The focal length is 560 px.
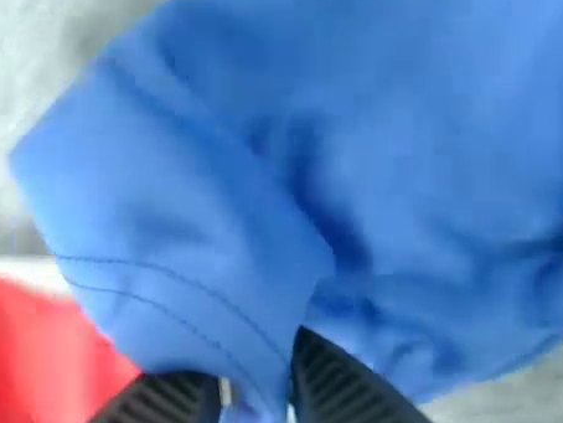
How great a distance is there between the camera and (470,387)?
8.06 inches

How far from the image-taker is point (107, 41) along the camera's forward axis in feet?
0.554

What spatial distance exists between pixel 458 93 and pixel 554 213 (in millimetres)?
47

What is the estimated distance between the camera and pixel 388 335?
169 mm

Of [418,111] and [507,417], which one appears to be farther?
[507,417]

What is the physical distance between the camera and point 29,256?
193 millimetres

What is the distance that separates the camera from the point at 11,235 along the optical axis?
0.625 feet

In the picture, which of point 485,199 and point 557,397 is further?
point 557,397

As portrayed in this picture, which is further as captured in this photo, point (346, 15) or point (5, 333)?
point (5, 333)

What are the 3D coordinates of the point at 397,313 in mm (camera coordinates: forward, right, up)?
(169, 35, -31)

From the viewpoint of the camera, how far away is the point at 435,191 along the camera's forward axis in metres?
0.163

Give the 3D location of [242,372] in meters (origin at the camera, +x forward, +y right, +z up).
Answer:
(0.114, -0.008, -0.033)

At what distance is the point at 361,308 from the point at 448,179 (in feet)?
0.151

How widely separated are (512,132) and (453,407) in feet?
0.355

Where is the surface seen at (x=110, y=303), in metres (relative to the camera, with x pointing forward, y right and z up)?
(0.109, -0.033, -0.018)

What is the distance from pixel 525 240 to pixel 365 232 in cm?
4.9

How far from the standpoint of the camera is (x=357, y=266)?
16.7 centimetres

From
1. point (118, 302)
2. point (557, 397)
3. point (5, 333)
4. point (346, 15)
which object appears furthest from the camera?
point (557, 397)

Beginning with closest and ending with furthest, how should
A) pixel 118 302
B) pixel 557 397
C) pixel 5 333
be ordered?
pixel 118 302
pixel 5 333
pixel 557 397

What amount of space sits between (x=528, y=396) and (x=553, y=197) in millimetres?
85

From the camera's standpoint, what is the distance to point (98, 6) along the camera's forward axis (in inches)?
6.52

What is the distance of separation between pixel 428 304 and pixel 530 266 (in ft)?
0.109

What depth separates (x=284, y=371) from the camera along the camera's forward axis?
0.386 ft
